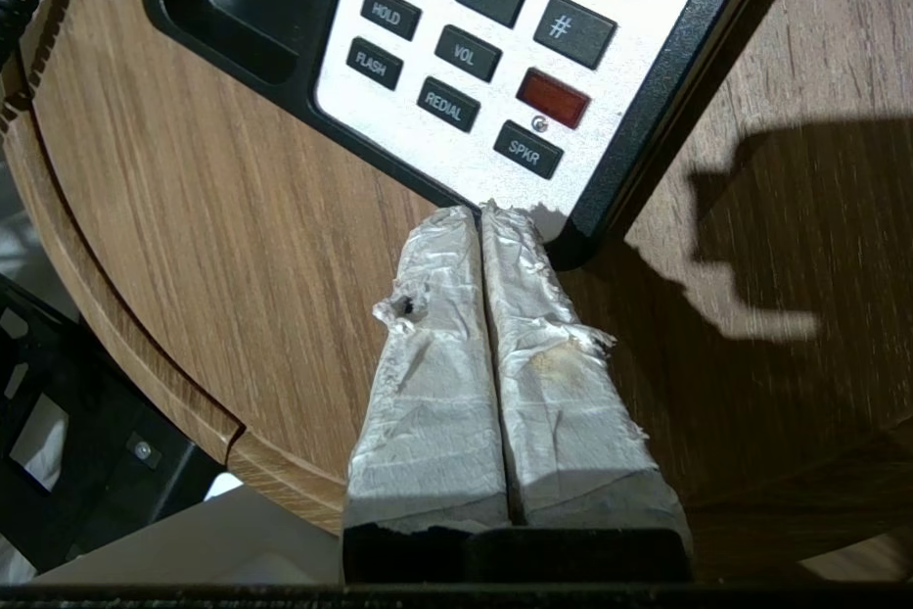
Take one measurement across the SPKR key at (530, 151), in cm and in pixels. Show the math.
Real size ≈ 1.5 cm
Edge pixels: (499, 134), (556, 166)
Size in the image = √((556 - 499)² + (166 - 134)²) = 65 px
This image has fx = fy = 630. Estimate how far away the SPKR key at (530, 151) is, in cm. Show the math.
Depth = focal length · real size / size in the image = 630 · 1.5 / 65 = 14.5 cm
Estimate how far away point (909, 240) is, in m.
0.142
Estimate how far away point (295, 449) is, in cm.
23.6
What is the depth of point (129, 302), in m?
0.265
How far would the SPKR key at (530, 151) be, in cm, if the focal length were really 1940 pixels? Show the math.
Depth = focal length · real size / size in the image = 1940 · 1.5 / 65 = 44.8 cm
